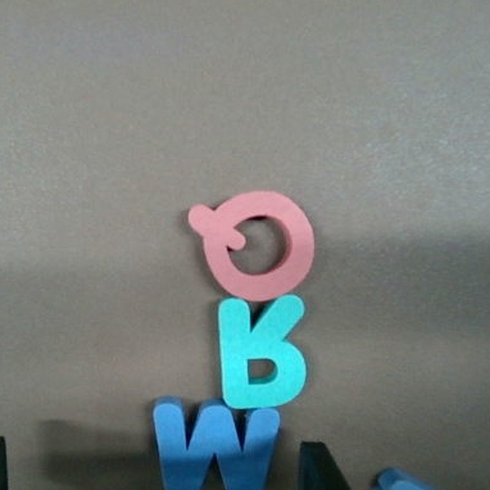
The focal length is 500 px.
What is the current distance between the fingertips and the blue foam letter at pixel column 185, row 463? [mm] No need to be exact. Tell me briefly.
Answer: About 18mm straight-line.
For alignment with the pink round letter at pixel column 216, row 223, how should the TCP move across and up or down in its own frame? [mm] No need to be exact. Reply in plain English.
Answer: 20mm right and 79mm up to line up with the pink round letter at pixel column 216, row 223.
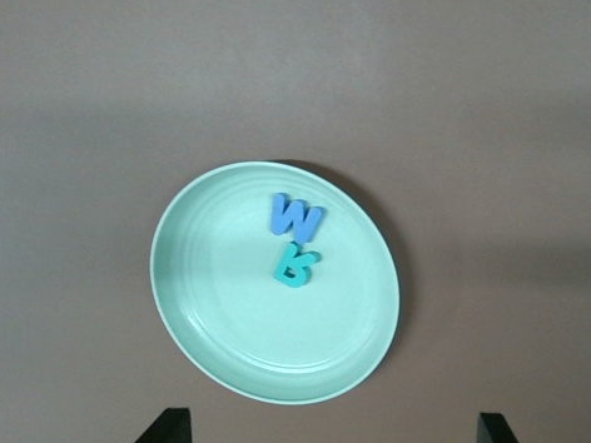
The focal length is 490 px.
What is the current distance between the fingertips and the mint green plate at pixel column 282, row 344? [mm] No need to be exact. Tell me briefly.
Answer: About 249mm straight-line.
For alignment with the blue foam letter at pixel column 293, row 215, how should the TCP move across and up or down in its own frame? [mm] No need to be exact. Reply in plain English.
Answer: 44mm left and 72mm up to line up with the blue foam letter at pixel column 293, row 215.
